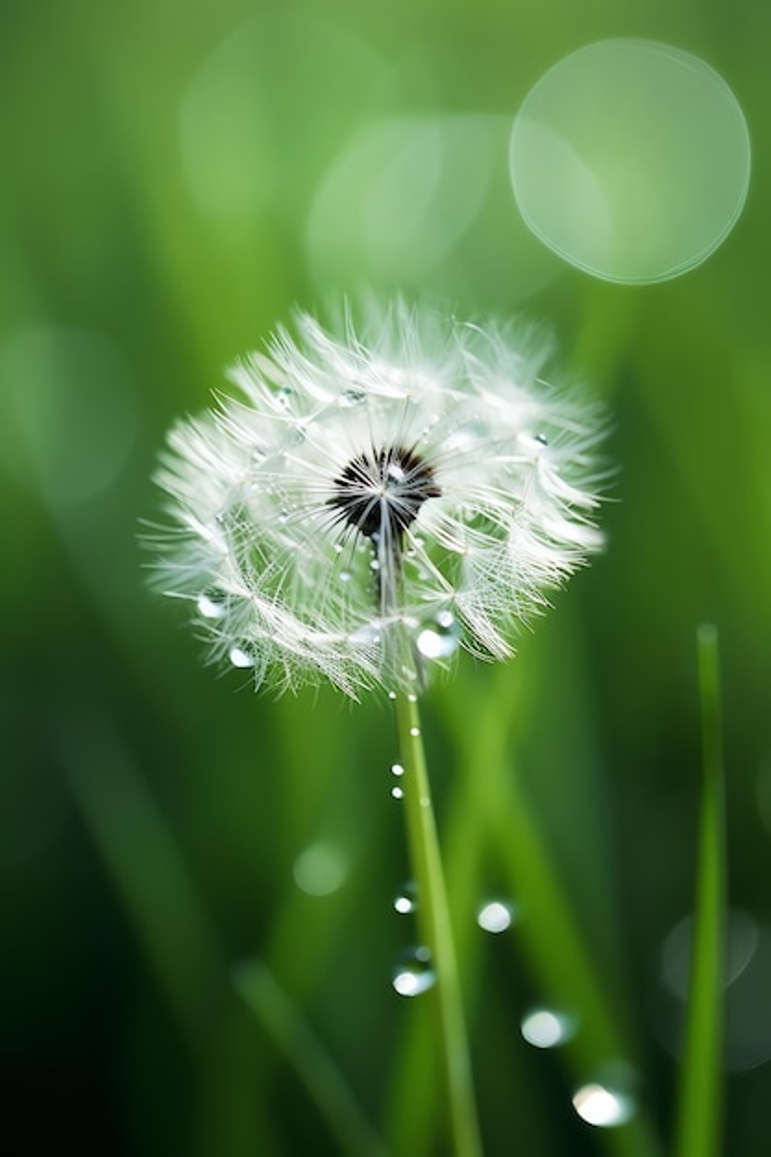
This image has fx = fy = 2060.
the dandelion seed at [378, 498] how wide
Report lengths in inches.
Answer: 1.8 in
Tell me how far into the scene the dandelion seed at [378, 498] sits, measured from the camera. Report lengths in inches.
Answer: 7.4 in
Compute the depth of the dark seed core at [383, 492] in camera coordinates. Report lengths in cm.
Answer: 18.8 cm
